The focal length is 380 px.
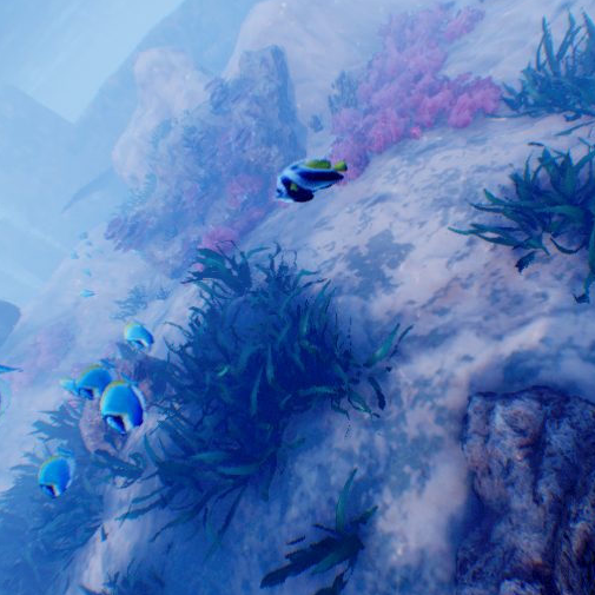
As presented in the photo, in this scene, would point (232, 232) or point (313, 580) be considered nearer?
point (313, 580)

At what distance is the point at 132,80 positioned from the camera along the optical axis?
2455 centimetres

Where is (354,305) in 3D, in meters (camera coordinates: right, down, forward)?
(0.98, 0.12, 6.41)

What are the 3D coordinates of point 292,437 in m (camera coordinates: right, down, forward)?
(-0.05, 2.01, 5.59)

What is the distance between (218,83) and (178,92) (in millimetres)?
6255

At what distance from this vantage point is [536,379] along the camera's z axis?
13.5 feet

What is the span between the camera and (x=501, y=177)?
6179 millimetres

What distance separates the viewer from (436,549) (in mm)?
4175

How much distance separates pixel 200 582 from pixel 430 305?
5.08 m

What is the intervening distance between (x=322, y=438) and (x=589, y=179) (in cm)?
532

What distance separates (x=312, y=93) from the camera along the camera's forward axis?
539 inches

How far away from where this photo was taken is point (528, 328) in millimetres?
4481

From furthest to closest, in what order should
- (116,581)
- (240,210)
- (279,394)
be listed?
(240,210) → (116,581) → (279,394)

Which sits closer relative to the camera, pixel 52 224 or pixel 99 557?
pixel 99 557

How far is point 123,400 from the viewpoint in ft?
12.4

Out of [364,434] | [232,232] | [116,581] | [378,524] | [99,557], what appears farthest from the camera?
[232,232]

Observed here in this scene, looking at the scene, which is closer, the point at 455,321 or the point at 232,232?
the point at 455,321

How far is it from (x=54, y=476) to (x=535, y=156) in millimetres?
7805

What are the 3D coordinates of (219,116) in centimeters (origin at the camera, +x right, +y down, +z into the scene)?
(-295, -700, 1430)

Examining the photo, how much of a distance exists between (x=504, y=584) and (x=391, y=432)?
2.00 metres

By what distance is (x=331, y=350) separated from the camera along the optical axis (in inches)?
233

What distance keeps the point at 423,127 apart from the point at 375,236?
11.3ft

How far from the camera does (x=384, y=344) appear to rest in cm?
537
